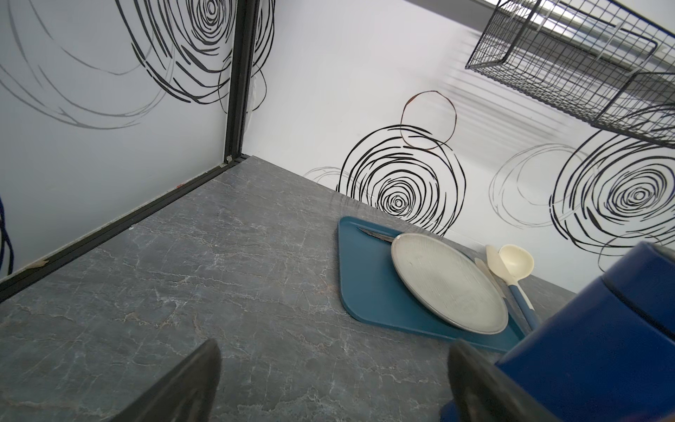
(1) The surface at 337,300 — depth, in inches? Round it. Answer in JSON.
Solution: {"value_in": 12}
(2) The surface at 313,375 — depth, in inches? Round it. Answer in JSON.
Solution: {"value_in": 9}
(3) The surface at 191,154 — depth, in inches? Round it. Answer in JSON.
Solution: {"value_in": 18}
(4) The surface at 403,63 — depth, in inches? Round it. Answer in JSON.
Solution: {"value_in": 19}
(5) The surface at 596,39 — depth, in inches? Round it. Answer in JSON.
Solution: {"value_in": 15}
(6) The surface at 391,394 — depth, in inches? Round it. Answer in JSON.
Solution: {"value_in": 10}
